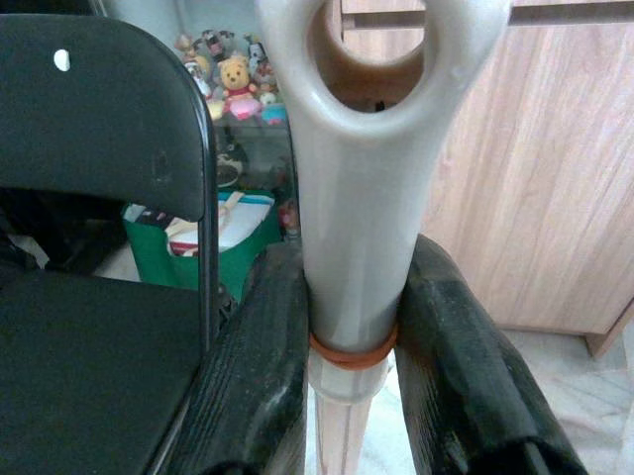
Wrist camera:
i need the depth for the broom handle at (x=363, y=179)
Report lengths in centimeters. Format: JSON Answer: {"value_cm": 5.9}
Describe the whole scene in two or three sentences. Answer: Two dark gripper fingers are closed around a long whitish handle with a hole in its end and a reddish-brown ring lower down. A black chair stands on the left, with a green bag and a display of small toys, including a Winnie the Pooh figure, behind it. A light wood-grain cabinet and a pale floor fill the right side.
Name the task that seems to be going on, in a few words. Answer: Gripping a long pale handle
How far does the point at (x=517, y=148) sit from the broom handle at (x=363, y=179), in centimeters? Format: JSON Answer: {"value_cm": 63.0}
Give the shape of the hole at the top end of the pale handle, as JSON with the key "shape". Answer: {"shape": "oval"}
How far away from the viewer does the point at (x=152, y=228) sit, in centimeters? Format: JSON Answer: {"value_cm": 92.4}
